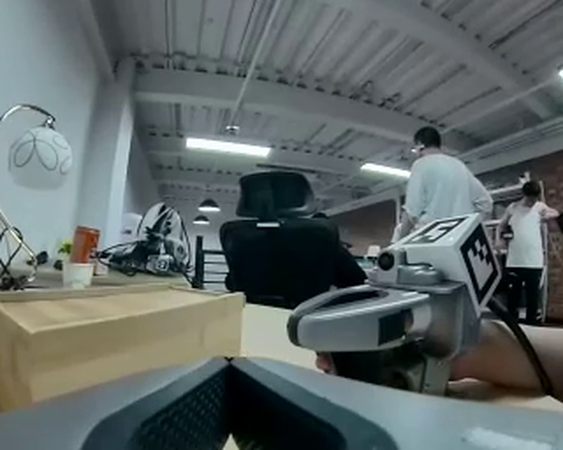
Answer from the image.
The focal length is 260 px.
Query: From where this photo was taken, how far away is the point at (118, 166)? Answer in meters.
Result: Close to 2.176 m.
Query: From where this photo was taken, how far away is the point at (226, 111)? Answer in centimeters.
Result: I'd estimate 357.9 cm.
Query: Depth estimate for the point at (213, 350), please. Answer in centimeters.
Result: Depth: 22.0 cm.
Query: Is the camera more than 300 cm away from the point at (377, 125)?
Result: yep
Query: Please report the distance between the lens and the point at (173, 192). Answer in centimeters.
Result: It's about 457.9 cm away.
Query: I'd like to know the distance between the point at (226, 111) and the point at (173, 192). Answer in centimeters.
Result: It's about 187.7 cm.
